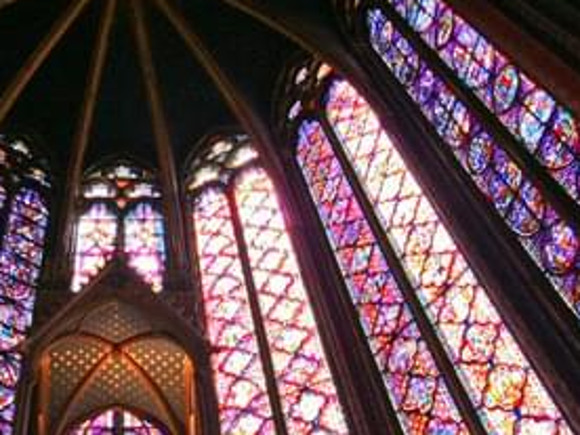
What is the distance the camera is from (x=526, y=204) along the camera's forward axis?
8416mm

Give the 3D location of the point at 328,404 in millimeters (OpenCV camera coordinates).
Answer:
(451, 2285, 9918)

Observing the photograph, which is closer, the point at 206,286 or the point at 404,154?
the point at 404,154

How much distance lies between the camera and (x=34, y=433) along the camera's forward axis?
7.47 meters

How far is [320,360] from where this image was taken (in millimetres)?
10429

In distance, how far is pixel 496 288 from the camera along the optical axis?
8012mm

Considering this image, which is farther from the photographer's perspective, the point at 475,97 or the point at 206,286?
the point at 206,286

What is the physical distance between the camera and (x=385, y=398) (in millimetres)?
9218

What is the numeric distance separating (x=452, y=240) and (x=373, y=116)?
11.0 feet

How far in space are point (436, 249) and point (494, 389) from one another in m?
1.96

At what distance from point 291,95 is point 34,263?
5121 millimetres

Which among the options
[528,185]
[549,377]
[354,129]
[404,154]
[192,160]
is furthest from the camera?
[192,160]

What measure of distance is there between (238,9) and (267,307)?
5.28 metres

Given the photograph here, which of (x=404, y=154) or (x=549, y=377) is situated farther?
(x=404, y=154)

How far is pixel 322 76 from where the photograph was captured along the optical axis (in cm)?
1334

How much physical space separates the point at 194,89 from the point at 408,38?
488 cm

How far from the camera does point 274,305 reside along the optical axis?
11481 mm

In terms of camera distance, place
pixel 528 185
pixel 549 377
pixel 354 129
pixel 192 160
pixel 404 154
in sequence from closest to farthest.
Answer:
1. pixel 549 377
2. pixel 528 185
3. pixel 404 154
4. pixel 354 129
5. pixel 192 160

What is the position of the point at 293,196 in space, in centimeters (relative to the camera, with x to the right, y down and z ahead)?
(1, -30, 1238)

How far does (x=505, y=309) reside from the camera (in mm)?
7800

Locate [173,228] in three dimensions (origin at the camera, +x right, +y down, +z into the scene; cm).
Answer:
(-171, 15, 1167)

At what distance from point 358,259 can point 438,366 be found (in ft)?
7.72

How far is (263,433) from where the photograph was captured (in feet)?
33.0
